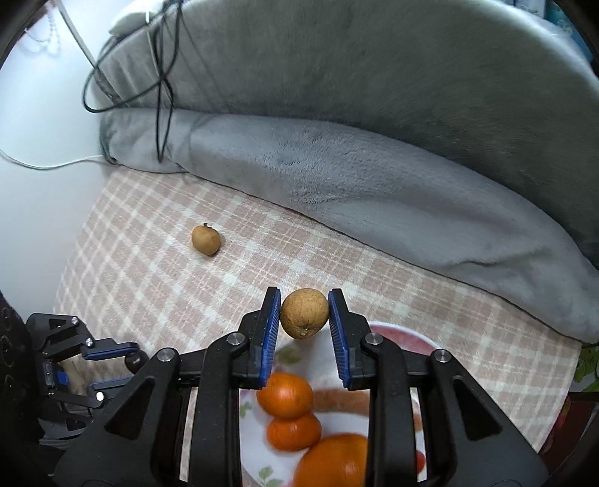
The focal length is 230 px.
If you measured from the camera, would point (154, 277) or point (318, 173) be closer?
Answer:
Point (318, 173) is closest.
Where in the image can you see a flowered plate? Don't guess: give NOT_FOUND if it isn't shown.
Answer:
(397, 335)
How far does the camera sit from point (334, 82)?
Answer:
The depth is 13.4 centimeters.
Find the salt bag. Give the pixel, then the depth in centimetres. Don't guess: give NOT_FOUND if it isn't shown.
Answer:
NOT_FOUND
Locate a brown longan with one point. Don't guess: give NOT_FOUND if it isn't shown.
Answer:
(304, 313)
